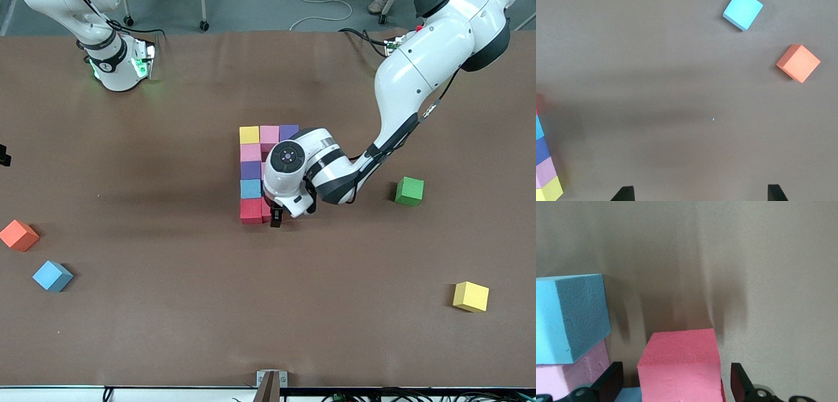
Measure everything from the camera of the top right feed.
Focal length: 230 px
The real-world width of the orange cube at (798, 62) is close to 7.6 centimeters.
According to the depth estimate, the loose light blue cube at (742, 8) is 46.2 centimeters from the camera.
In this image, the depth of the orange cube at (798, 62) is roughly 49.3 centimeters.
